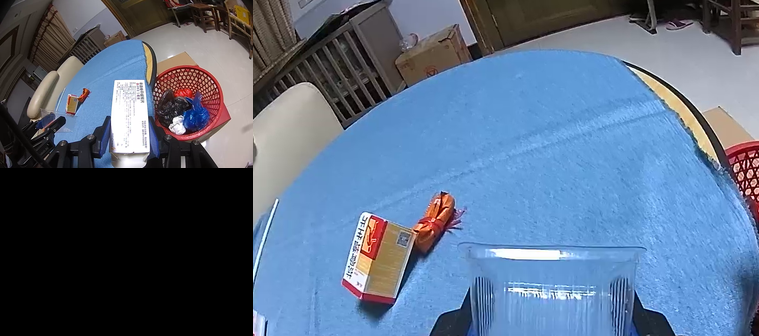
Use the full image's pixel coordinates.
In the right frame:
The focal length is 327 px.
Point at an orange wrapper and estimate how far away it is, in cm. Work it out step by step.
Pixel: (436, 214)
Edge pixels: (416, 253), (453, 197)
Span in the image = sqrt((453 - 416)^2 + (253 - 197)^2) = 67 px
Real span ≈ 7.4 cm
Distance = focal length * real span / span in the image = 327 * 7.4 / 67 = 36.1 cm
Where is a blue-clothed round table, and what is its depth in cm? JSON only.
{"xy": [527, 156], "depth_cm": 40.0}
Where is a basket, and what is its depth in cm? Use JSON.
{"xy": [756, 162], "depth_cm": 38.2}
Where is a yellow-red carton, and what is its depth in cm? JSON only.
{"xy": [377, 260], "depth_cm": 27.9}
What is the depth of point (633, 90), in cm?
43.7
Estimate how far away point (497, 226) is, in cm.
33.7
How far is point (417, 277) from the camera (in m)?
0.32
